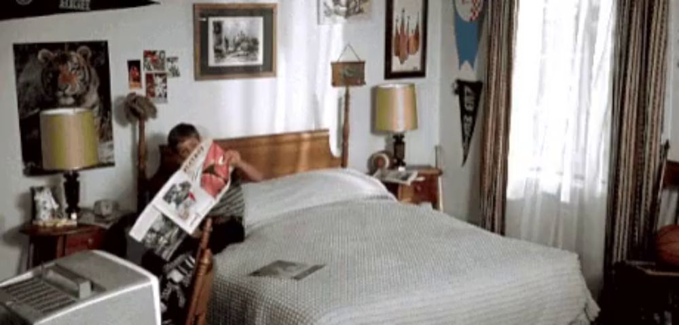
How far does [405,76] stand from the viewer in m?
5.42

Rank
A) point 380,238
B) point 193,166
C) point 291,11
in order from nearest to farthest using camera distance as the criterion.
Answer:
point 193,166, point 380,238, point 291,11

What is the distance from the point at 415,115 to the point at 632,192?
1.49 metres

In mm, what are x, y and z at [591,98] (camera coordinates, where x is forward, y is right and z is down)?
(4516, 1377, -347)

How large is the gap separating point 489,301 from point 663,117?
1510mm

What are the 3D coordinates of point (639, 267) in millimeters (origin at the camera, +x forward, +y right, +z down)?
(3895, 1414, 494)

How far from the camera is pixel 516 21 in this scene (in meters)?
4.86

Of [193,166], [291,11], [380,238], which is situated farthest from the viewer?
[291,11]

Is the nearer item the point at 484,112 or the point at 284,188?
the point at 284,188

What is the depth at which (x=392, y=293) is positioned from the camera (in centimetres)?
321

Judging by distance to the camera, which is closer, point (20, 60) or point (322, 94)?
point (20, 60)

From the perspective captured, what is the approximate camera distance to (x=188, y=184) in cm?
260

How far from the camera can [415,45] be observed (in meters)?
5.44

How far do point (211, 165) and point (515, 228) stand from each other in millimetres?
2851

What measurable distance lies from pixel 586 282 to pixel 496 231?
67 cm

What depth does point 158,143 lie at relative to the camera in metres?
4.45

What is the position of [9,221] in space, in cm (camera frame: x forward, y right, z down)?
(405, -162, 29)

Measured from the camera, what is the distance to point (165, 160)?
172 inches

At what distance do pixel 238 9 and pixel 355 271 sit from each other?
1863 millimetres

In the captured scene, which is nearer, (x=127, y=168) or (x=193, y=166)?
(x=193, y=166)

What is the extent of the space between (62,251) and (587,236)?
278 cm

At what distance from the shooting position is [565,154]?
470 centimetres

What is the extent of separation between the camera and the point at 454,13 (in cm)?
540
